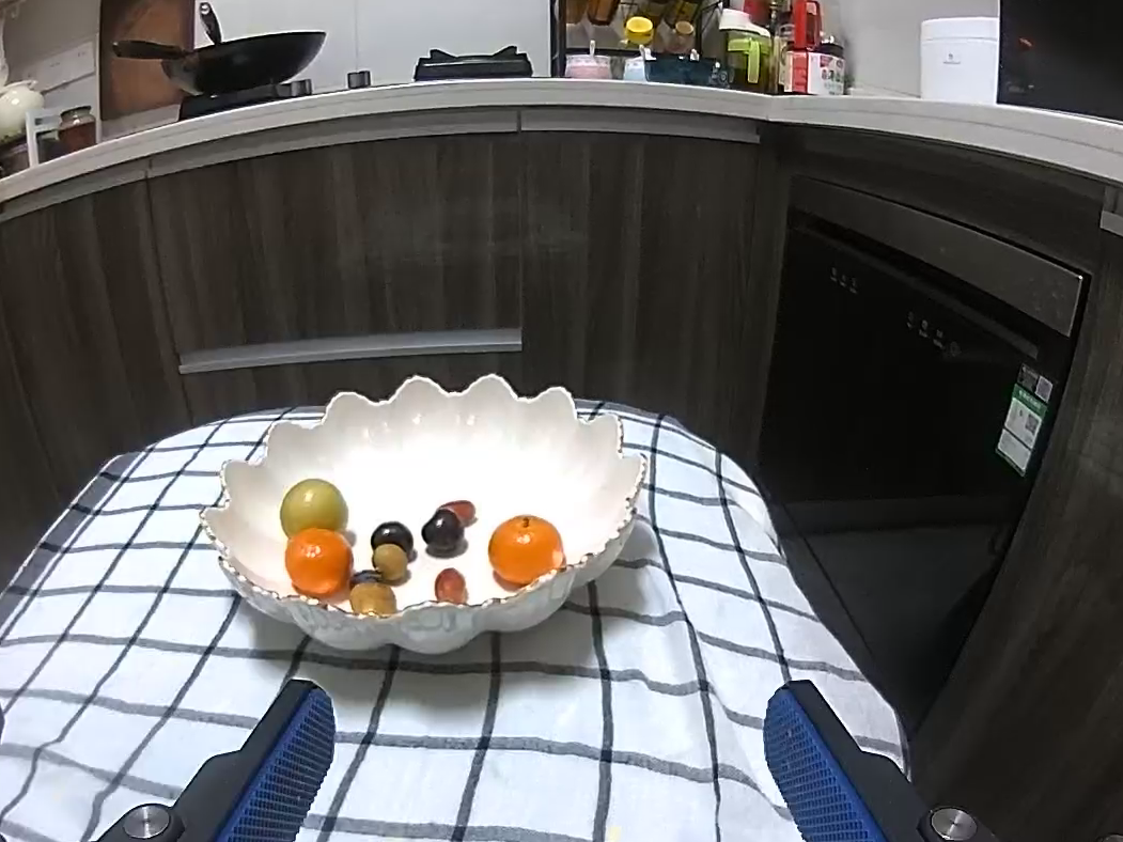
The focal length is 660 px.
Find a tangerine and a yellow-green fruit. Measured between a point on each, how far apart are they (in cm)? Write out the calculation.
Tangerine: pixel (525, 550), depth: about 39.1 cm
Yellow-green fruit: pixel (311, 502), depth: about 41.1 cm
Difference in the image plane: about 14.4 cm
Depth difference = 41.1 - 39.1 = 2.0 cm
Distance = sqrt(difference in the image plane^2 + depth difference^2) = sqrt(14.4^2 + 2.0^2) = 14.5 cm
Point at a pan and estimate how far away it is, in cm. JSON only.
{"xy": [221, 68], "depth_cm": 87.7}
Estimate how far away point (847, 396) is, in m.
0.76
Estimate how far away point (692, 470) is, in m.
0.52
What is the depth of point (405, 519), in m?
0.47
